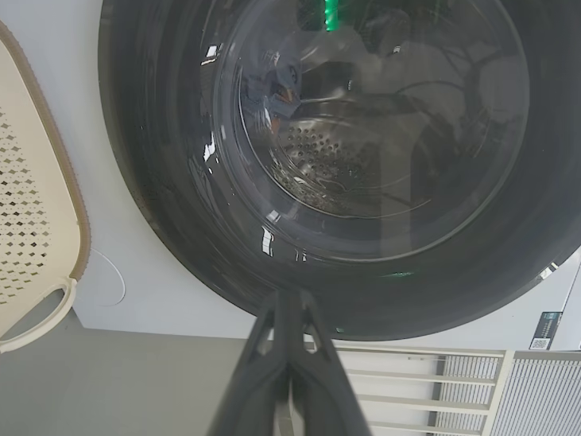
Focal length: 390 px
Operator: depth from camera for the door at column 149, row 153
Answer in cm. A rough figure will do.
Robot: ~37 cm.
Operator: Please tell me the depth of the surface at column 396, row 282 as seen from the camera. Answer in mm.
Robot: ~410 mm.
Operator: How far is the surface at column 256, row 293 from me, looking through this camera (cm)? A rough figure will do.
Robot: ~42 cm.
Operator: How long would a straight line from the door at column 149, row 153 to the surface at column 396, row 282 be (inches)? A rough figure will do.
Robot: ~11 in.
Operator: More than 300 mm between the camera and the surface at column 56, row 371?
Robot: Yes.
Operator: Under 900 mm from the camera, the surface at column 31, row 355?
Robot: Yes.
